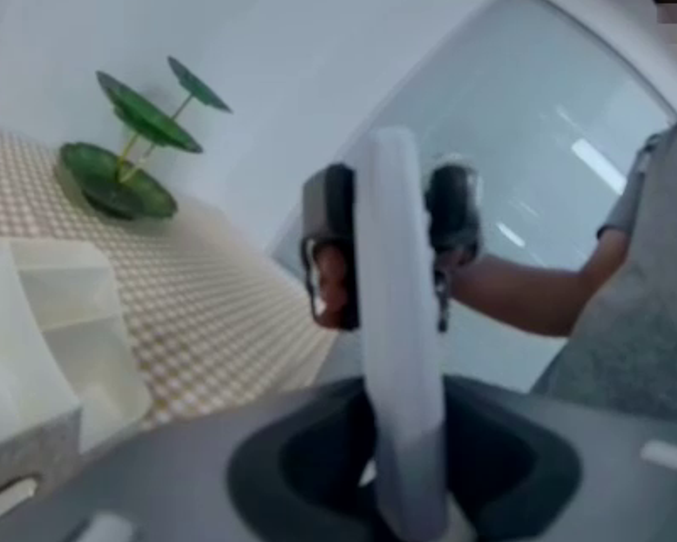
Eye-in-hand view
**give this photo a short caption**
gripper holding a white object

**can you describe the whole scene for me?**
a tilted, wide-angle view shows a pale, slim object held upright in the middle between dark gripper fingers. on the left there's a checkered surface with a white divided tray and a green decoration shaped like round leaves. a person in a grey top is partly visible on the right, with an arm reaching in.

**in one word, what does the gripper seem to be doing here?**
grasping

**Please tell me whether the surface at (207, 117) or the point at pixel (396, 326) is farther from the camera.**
Measured from the camera, the farther of the surface at (207, 117) and the point at pixel (396, 326) is the surface at (207, 117).

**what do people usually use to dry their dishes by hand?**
a dish towel

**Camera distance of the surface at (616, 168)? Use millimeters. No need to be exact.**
In camera coordinates, the surface at (616, 168) has a depth of 529mm.

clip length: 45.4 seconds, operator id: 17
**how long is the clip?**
the clip is 45.4 seconds long.

